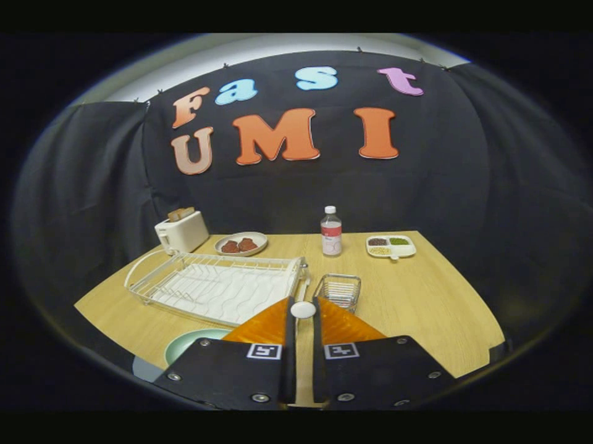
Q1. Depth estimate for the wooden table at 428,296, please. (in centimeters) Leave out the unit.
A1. 34.6

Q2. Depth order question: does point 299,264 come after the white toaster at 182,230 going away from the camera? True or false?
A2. False.

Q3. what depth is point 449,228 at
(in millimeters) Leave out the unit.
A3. 679

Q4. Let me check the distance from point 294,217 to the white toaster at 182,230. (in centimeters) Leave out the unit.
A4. 44.4

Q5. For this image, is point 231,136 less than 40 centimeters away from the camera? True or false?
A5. False.

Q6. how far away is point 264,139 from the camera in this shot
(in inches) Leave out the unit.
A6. 29.2

